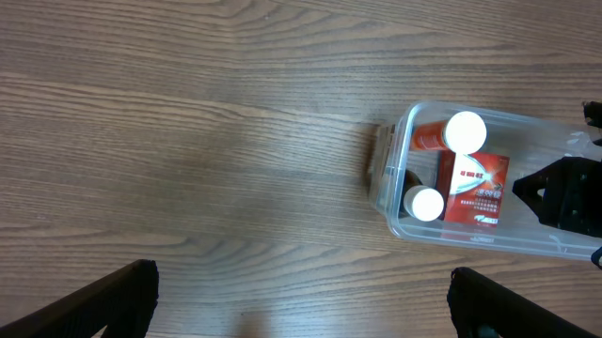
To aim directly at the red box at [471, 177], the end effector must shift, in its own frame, down.
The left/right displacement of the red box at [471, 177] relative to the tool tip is 20cm right.
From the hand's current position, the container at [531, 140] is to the right.
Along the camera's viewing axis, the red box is 35cm out.
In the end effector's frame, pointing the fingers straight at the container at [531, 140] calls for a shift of 31cm right and 7cm down.
